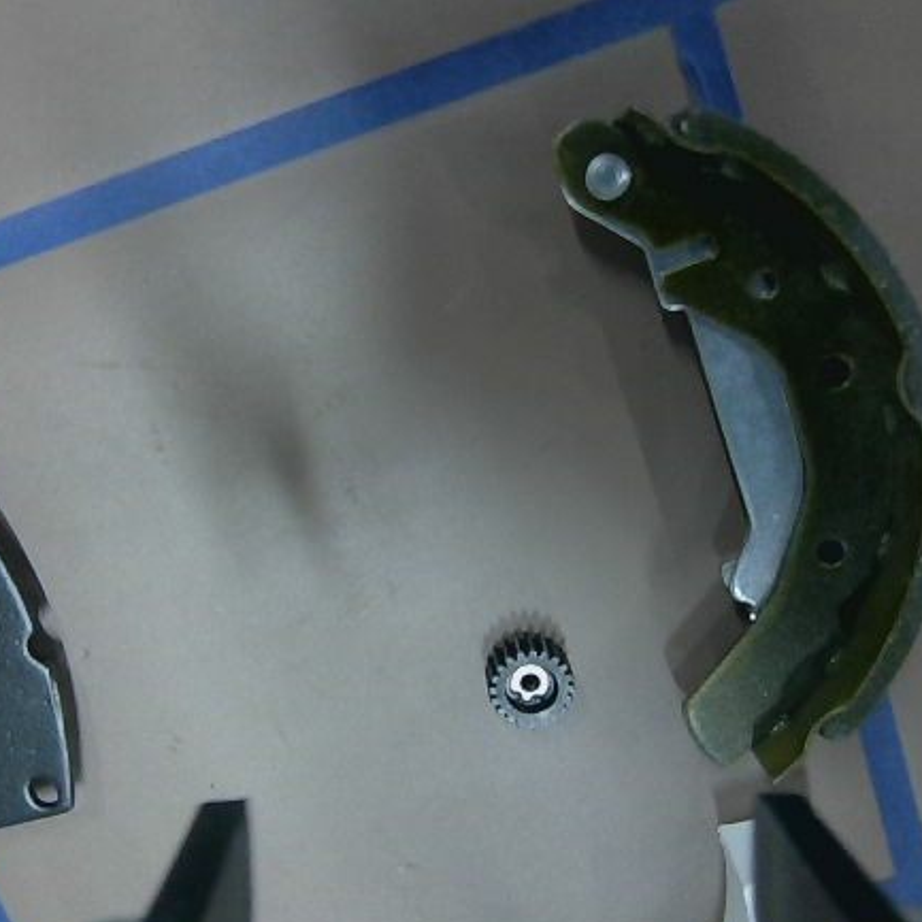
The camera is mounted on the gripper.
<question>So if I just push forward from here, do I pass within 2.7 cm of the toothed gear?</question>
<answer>Yes</answer>
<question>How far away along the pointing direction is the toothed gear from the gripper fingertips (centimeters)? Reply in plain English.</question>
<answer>Looks like 9.1 cm.</answer>
